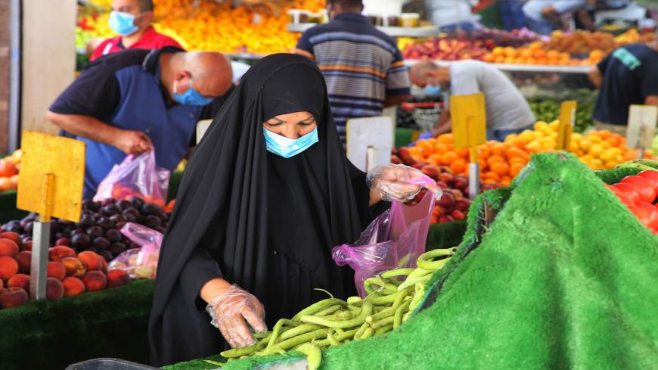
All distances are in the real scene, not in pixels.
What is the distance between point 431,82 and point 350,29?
184cm

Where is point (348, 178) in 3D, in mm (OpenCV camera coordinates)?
(61, -19, 2400)

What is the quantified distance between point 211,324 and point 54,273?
3.63ft

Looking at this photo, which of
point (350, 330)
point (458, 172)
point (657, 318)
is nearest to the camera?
point (657, 318)

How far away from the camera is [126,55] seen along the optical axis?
4.06 metres

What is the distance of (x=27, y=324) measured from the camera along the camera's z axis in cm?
273

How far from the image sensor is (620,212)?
127 centimetres

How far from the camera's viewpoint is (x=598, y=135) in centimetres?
581

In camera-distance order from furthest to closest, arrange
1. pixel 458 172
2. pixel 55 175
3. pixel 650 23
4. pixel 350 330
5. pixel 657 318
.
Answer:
pixel 650 23, pixel 458 172, pixel 55 175, pixel 350 330, pixel 657 318

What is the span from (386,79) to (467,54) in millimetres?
3176

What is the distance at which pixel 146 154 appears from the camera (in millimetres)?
4012

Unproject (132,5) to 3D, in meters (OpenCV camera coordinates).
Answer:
(-1.23, -1.12, 4.78)

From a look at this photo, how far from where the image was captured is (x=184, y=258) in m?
2.10

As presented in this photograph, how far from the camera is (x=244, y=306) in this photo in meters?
1.79

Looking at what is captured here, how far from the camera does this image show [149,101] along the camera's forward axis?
408 centimetres

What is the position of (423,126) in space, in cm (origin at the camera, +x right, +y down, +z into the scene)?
(103, -63, 824)

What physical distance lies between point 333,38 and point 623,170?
11.6ft

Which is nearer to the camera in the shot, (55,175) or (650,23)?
(55,175)

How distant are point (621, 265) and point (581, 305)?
3.7 inches

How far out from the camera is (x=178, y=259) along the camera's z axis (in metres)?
2.12

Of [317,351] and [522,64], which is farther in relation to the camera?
[522,64]

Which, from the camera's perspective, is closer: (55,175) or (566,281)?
(566,281)

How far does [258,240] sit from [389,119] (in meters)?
1.64
